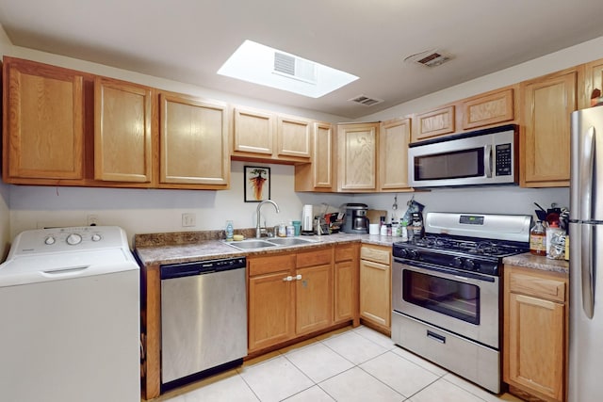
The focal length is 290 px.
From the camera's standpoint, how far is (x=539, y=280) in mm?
1747

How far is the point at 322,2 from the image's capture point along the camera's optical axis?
1.59m

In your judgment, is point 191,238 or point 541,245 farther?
point 191,238

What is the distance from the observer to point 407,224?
2979mm

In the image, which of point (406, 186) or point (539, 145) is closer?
point (539, 145)

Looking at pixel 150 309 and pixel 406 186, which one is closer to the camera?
pixel 150 309

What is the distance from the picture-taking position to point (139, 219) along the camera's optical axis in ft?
7.98

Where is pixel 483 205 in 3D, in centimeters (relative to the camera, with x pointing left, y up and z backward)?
(-160, -4, -253)

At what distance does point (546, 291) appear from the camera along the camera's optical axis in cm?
171

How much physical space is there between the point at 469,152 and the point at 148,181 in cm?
252

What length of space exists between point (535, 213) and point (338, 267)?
1.63 m

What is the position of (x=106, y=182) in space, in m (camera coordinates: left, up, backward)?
(1.38, 0.13, -2.05)

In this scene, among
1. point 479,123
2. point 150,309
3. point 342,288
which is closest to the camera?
point 150,309

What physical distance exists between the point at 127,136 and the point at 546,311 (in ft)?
9.74

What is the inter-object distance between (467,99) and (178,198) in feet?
8.65

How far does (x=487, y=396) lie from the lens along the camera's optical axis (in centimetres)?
188

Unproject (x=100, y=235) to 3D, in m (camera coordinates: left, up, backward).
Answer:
(1.46, -0.25, -2.08)

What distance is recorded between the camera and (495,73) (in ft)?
8.07

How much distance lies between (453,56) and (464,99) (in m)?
0.38

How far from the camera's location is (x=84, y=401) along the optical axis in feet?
4.96

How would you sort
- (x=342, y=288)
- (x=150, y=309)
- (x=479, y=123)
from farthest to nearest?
(x=342, y=288)
(x=479, y=123)
(x=150, y=309)

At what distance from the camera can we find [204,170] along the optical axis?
243 centimetres

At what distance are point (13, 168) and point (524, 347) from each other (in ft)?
10.9
